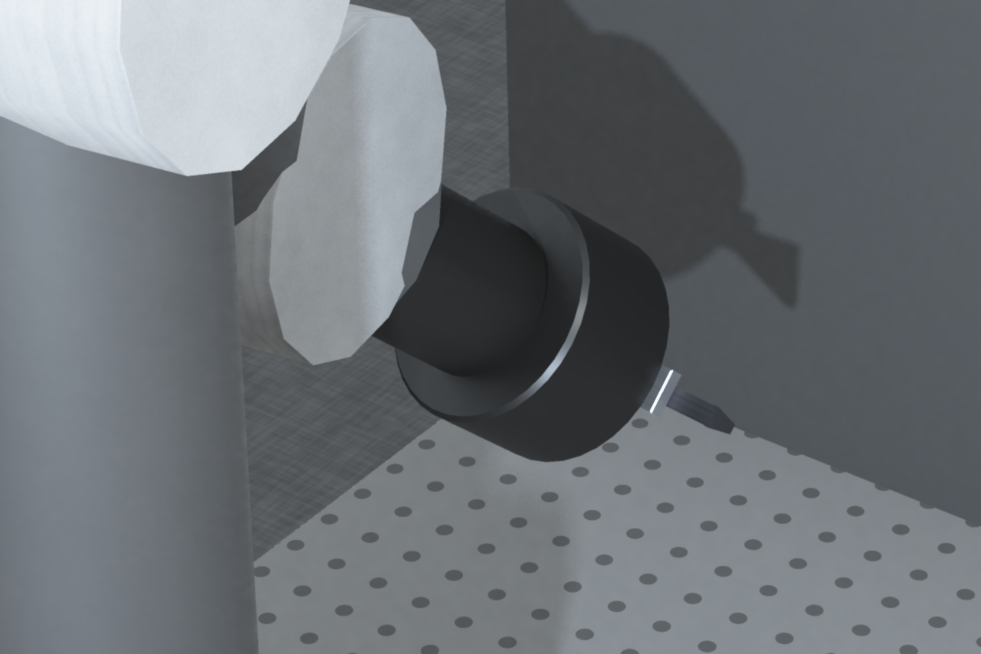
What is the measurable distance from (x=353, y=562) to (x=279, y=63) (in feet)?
1.97

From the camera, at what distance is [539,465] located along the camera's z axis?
1.41 metres

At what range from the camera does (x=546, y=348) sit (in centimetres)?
112.3

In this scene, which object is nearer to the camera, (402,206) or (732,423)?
(402,206)

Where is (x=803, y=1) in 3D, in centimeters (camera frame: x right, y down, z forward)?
(12.0, -12.5, 129.4)

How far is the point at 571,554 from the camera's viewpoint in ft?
4.45

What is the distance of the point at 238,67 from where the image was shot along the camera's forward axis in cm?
75.6

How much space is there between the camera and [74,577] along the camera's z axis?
2.701ft

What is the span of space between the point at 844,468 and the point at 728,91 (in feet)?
0.56

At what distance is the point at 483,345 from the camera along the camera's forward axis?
1.12 meters

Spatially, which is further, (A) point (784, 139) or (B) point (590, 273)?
(A) point (784, 139)

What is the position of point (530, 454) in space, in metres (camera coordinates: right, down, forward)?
(0.014, 0.044, 1.164)

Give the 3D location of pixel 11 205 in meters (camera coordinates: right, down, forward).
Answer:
(-0.109, -0.028, 0.768)

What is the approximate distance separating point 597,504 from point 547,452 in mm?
227

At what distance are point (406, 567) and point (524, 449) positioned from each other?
0.667 ft

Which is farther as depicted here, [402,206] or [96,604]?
[402,206]

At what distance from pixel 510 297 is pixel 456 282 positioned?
1.04 inches

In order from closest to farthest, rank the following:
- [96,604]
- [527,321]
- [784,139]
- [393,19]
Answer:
[96,604]
[393,19]
[527,321]
[784,139]

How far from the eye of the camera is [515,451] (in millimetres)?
1167

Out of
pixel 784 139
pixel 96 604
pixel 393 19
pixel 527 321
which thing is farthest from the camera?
pixel 784 139

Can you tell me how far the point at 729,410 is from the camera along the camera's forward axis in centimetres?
142.3

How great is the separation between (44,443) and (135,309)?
4.2cm

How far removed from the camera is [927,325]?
133.2 centimetres
